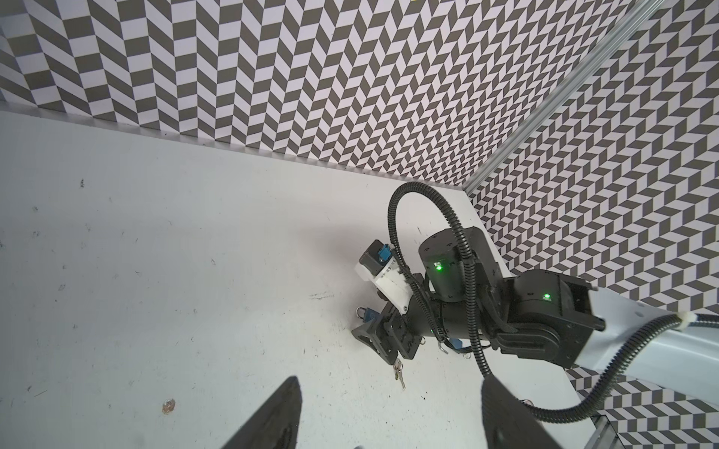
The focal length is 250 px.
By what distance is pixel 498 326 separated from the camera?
253 mm

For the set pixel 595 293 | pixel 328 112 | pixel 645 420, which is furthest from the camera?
pixel 645 420

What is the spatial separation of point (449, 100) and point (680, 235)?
1.833 ft

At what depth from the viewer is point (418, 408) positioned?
0.395 metres

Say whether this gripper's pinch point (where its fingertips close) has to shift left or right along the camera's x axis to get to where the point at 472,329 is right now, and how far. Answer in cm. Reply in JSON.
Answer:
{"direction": "right", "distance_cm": 8.4}

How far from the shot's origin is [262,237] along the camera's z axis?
1.330ft

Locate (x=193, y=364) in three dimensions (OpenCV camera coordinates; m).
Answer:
(-0.222, 0.125, 0.283)

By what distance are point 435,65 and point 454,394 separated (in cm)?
58.5

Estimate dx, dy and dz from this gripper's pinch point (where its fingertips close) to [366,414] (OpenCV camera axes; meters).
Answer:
(-0.031, 0.168, 0.257)

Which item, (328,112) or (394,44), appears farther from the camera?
(328,112)

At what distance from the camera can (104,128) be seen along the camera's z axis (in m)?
0.372

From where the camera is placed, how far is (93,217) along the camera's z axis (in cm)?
30.5

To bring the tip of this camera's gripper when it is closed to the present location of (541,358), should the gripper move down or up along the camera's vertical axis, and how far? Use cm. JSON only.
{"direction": "down", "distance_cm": 4.9}

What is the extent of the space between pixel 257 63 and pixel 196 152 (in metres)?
0.170

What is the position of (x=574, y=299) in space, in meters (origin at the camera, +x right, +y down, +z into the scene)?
(0.182, 0.047, 0.247)

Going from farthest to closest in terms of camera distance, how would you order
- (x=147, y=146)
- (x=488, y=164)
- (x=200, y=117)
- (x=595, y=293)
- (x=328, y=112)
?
(x=488, y=164)
(x=328, y=112)
(x=200, y=117)
(x=147, y=146)
(x=595, y=293)

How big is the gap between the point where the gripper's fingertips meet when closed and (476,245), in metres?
0.189

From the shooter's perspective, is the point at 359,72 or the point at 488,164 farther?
the point at 488,164

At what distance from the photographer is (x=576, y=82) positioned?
2.088 feet

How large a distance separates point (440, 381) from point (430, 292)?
215 millimetres

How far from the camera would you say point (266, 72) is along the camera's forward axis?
0.413 meters

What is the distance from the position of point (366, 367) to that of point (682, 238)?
2.288 feet

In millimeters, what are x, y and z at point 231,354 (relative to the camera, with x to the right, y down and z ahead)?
(-192, 124, 306)

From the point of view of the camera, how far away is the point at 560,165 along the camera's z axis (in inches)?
27.35

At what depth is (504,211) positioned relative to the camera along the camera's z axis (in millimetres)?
821

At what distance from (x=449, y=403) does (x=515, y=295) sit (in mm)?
260
